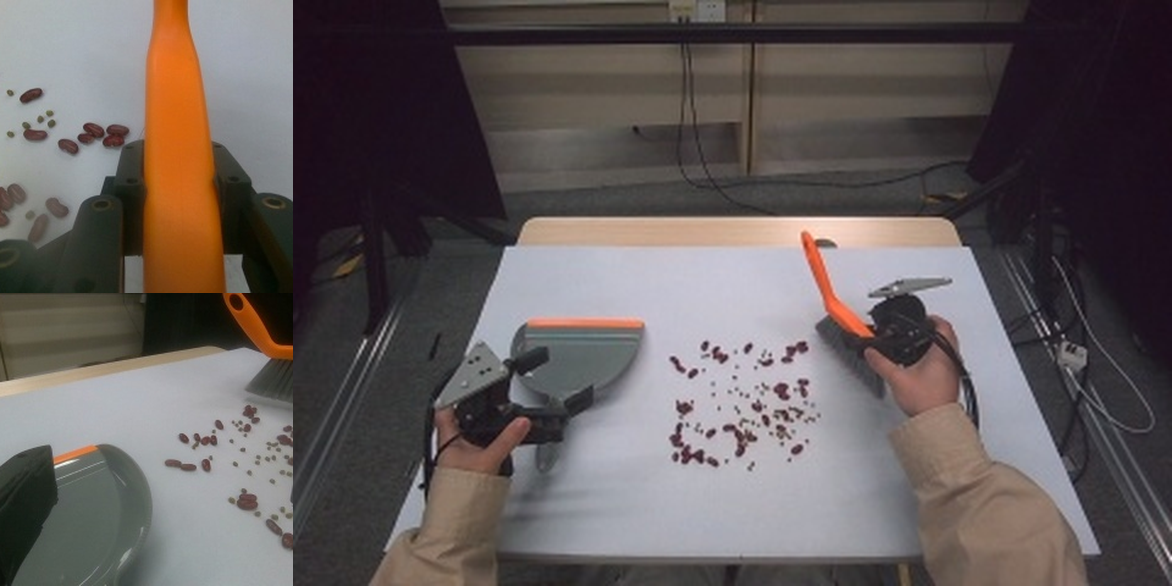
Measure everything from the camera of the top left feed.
### Let me know how far beyond point (137,198) point (70,211) sits along the viewing direction. (in inches)
~3.2 inches

### Say which is more distant from the camera: point (252,59) or point (170,278).
point (252,59)

### Relative to point (217,165), how far back does point (83,100) sit (inches)?
~4.5 inches

### depth from camera for point (250,127)
(in inches)
~7.1 inches

### Any idea how far point (170,278) is from point (137,198) (inches)?
~0.9 inches

### how far is it point (250,127) to point (83,100)
(in inches)
~4.8 inches

### Straight-line distance, point (217,165) to point (252,59) (inches)?
~6.1 inches

